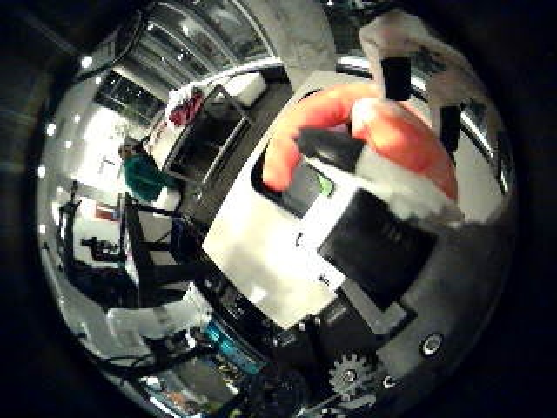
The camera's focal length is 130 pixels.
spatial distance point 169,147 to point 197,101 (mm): 478
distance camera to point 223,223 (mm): 438
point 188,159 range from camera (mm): 1817
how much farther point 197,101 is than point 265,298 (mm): 516
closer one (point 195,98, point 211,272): point 211,272
